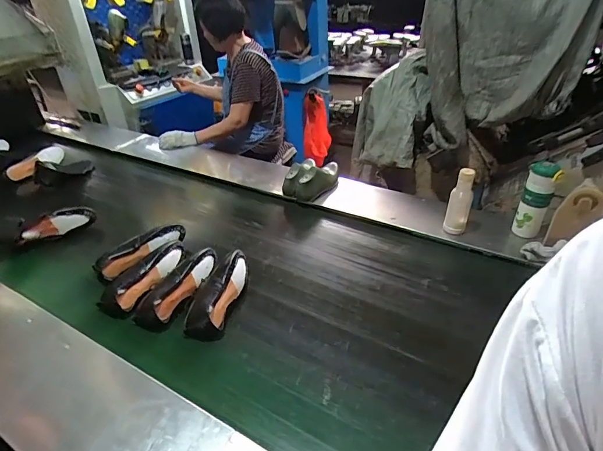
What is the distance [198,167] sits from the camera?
221.7 centimetres

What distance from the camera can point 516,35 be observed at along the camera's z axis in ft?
4.428

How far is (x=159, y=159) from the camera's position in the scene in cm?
216.9

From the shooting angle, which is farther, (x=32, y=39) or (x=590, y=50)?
(x=32, y=39)

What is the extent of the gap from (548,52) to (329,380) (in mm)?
1335

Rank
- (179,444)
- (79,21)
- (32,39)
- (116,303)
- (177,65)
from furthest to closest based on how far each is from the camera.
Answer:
1. (177,65)
2. (79,21)
3. (32,39)
4. (116,303)
5. (179,444)

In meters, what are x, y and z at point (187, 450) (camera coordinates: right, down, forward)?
(-0.201, 0.397, 0.666)

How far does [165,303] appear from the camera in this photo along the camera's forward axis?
932 mm

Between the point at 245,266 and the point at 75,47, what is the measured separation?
6.034 feet

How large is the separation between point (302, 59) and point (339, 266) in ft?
5.776

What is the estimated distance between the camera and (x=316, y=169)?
1.326 m

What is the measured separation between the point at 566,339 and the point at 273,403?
2.219ft

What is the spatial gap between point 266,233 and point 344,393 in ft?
2.055

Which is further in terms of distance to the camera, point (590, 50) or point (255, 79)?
point (255, 79)

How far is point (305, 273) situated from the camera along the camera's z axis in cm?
108.8

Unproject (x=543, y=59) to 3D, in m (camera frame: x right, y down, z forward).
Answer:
(0.849, -0.583, 1.325)

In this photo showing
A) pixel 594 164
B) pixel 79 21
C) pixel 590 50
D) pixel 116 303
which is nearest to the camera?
pixel 116 303

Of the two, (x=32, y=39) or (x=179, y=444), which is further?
(x=32, y=39)

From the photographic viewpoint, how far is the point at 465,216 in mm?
1157

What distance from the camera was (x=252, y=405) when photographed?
75.2 centimetres

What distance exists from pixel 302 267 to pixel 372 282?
0.684ft

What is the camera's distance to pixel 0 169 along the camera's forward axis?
1818 millimetres

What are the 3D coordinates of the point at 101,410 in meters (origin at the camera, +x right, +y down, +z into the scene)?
(-0.390, 0.361, 0.736)
